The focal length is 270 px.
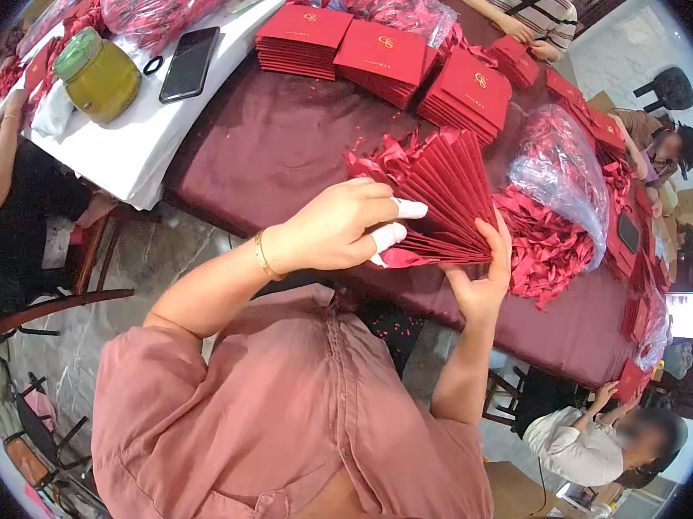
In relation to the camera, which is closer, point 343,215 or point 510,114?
point 343,215

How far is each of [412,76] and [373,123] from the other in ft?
0.351

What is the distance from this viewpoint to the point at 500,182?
454 millimetres

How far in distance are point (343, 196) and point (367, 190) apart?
0.085 feet

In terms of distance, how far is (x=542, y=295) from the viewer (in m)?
0.444

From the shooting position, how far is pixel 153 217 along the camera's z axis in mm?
990

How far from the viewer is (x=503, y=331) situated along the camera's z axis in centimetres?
44.9

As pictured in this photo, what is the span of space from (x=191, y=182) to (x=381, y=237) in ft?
1.002

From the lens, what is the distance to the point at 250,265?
0.241m

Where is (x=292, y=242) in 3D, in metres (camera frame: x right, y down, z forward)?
(-0.049, -0.016, 0.241)

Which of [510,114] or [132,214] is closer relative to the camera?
[510,114]

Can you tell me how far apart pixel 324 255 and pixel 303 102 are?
298 millimetres

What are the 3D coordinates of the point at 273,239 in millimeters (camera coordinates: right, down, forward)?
(-69, -19, 243)

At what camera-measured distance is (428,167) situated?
10.73 inches

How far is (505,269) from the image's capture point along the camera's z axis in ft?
0.883

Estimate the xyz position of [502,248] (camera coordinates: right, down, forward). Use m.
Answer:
(0.178, -0.013, 0.266)

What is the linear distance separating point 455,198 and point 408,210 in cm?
7.2

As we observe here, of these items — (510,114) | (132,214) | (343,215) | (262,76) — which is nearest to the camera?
(343,215)

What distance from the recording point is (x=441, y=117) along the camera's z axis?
39.1cm

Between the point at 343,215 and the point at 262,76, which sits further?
the point at 262,76

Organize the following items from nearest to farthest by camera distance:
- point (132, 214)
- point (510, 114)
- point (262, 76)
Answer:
point (262, 76), point (510, 114), point (132, 214)

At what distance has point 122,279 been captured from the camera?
37.64 inches

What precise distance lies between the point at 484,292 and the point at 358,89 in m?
0.393
